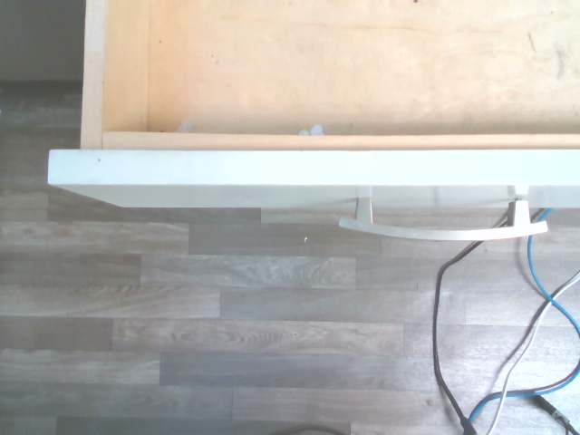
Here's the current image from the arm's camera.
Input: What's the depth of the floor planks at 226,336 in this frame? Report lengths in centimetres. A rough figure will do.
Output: 110 centimetres
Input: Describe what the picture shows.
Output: An open wooden drawer with a white front and a metal-coloured handle is seen from above, over a grey-brown wood-look floor with several cables on the right.
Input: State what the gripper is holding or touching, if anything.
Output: No gripper is visible in the photo, and nothing is seen being held.
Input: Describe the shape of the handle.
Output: A slightly curved bar
